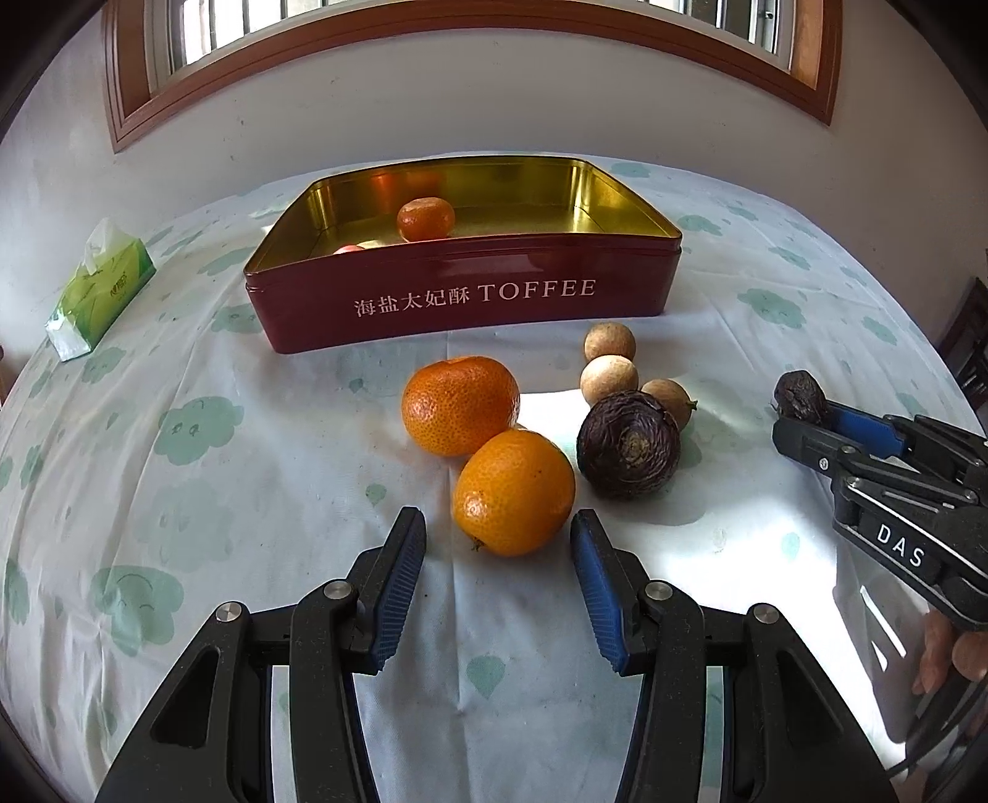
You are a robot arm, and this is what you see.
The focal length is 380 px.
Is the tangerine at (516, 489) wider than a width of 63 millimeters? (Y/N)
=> N
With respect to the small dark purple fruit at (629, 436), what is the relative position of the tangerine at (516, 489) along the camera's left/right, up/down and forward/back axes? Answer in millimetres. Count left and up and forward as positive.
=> [40, -14, -20]
